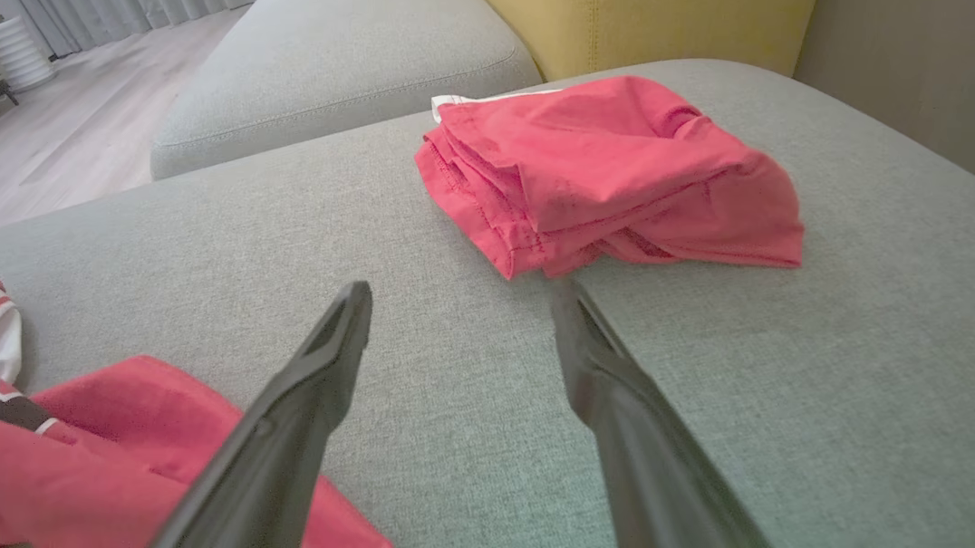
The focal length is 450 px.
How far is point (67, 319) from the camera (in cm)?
26.0
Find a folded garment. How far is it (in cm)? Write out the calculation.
Position in the image: (600, 158)
Edge pixels: (424, 182), (783, 168)
Span in the image = sqrt((783 - 424)^2 + (182 - 168)^2) = 359 px
True span: about 16.7 cm
Depth = focal length * true span / span in the image = 450 * 16.7 / 359 = 20.9 cm
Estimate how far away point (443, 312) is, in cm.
21.6
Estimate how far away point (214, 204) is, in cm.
33.3
